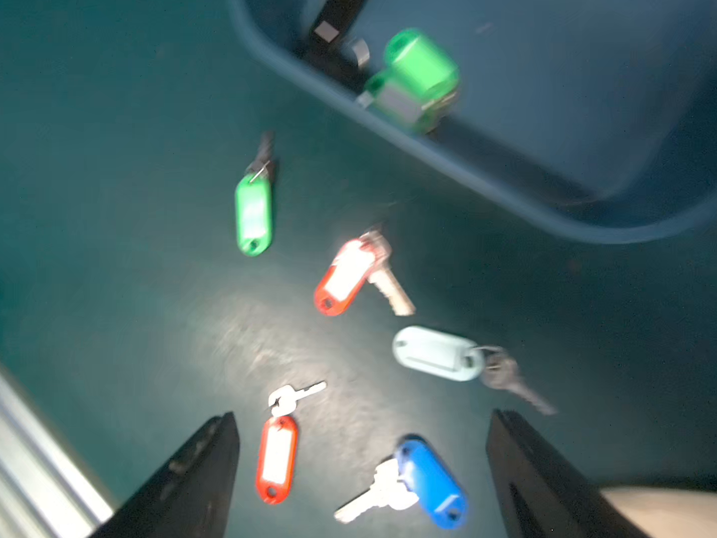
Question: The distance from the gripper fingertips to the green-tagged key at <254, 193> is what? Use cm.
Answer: It measures 17.0cm.

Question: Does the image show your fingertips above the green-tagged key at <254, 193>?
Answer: No.

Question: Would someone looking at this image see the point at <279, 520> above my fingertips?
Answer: No.

